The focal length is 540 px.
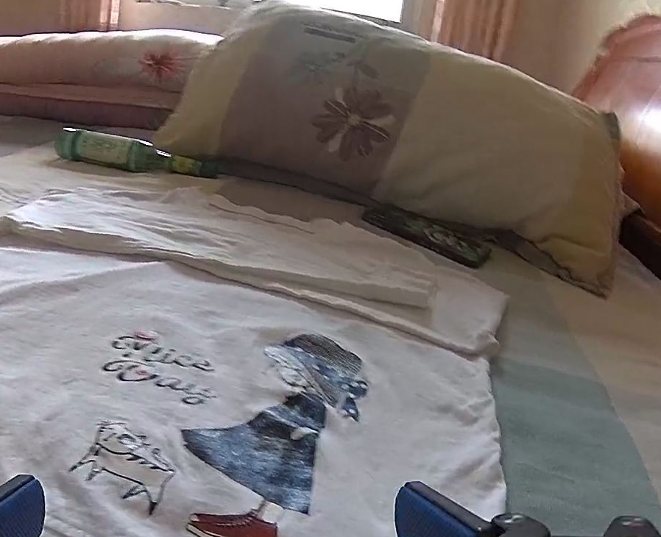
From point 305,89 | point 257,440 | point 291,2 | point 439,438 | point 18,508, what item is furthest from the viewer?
point 291,2

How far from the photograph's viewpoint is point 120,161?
2.388 feet

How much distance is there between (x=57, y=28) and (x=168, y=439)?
297.6 centimetres

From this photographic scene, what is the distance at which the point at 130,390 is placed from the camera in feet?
0.91

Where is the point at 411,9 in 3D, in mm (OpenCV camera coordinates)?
(446, -1290, 2502)

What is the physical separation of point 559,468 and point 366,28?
27.87 inches

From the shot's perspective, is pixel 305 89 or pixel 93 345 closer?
pixel 93 345

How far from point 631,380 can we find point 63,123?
1.07 meters

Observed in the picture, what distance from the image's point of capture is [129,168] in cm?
73.1

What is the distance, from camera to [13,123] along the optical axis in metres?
0.96

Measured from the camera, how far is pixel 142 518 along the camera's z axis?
0.656ft

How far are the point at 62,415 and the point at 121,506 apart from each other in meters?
0.07

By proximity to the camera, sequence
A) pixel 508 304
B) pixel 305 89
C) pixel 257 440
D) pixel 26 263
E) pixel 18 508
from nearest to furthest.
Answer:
pixel 18 508
pixel 257 440
pixel 26 263
pixel 508 304
pixel 305 89

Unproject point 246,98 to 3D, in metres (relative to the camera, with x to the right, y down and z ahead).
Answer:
(-0.110, -0.242, 0.747)

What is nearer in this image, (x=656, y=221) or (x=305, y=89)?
(x=305, y=89)

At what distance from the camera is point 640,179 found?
1058 millimetres

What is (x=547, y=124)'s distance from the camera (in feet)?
2.33

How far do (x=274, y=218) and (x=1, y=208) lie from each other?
11.88 inches

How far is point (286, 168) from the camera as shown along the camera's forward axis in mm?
764

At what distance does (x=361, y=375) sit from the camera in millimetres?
345

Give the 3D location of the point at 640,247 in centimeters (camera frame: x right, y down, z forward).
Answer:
(61.6, -6.4, 95.9)

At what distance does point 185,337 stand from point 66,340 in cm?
7.6

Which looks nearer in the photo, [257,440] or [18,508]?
[18,508]
